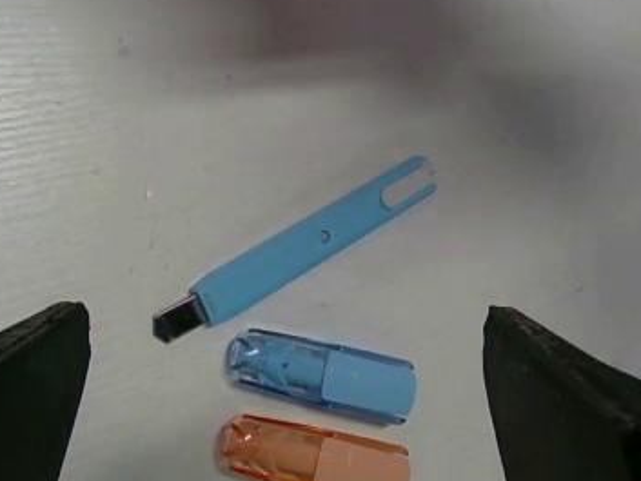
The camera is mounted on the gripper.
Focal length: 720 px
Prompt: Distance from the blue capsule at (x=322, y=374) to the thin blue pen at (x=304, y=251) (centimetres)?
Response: Approx. 4.7 centimetres

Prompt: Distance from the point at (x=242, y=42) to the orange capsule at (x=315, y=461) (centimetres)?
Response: Approx. 16.0 centimetres

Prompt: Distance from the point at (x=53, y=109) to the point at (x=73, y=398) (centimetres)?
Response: Approx. 11.9 centimetres

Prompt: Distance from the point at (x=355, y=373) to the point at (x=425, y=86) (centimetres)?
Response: Approx. 14.0 centimetres

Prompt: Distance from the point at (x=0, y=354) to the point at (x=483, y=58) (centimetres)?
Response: Approx. 30.4 centimetres

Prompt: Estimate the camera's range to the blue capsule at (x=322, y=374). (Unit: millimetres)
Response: Approx. 267 millimetres

